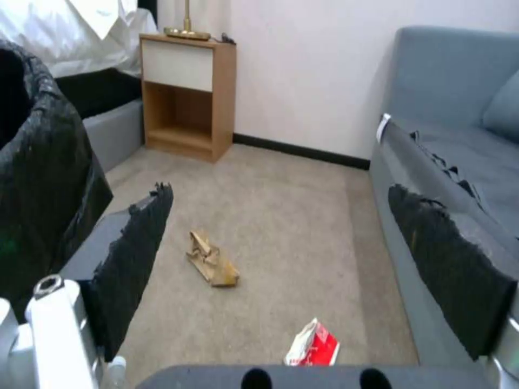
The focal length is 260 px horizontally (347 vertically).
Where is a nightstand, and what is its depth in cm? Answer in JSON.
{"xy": [188, 74], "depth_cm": 126.3}
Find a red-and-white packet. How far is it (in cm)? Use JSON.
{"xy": [316, 346], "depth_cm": 58.6}
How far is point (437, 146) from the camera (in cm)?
75.4
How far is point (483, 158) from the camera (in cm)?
69.4
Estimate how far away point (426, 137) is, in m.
0.792
